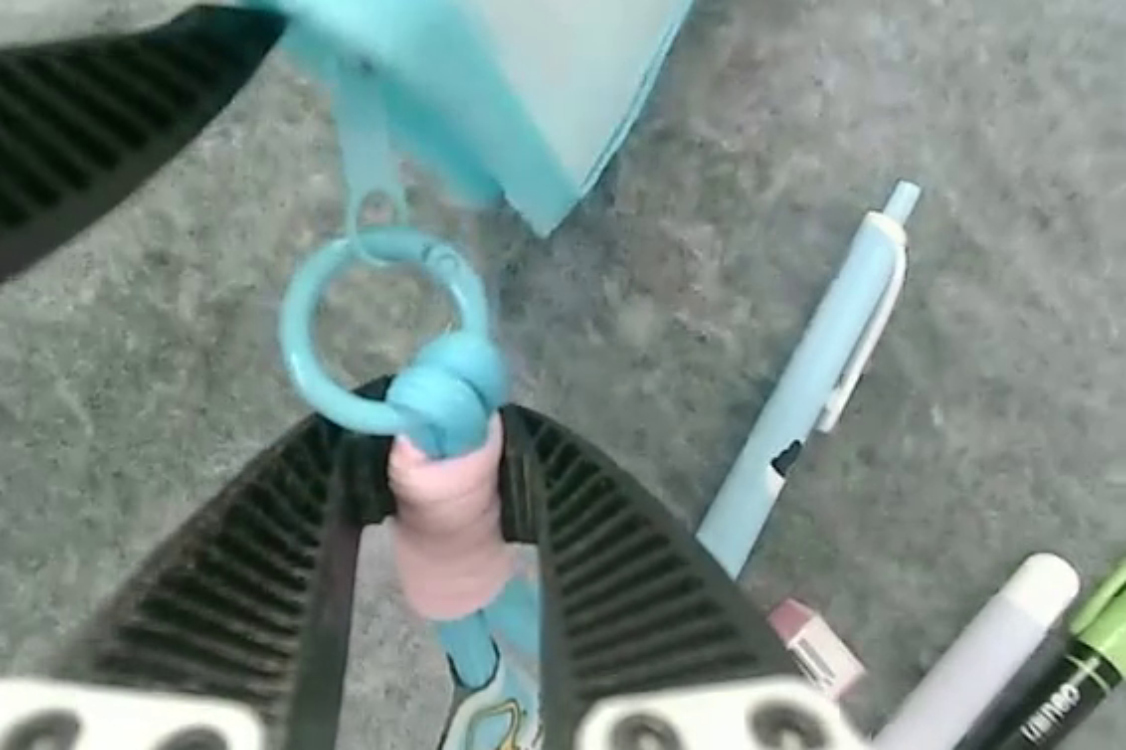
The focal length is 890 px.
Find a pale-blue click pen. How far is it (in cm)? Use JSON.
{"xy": [808, 398], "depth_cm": 19.8}
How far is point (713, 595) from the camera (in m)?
0.092
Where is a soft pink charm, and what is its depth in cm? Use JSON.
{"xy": [444, 528], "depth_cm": 12.3}
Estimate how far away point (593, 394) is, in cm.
19.6
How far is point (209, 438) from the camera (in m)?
0.188
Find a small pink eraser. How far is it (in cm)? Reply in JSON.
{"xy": [816, 645], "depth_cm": 18.5}
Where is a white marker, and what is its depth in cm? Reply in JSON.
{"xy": [979, 661], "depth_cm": 19.8}
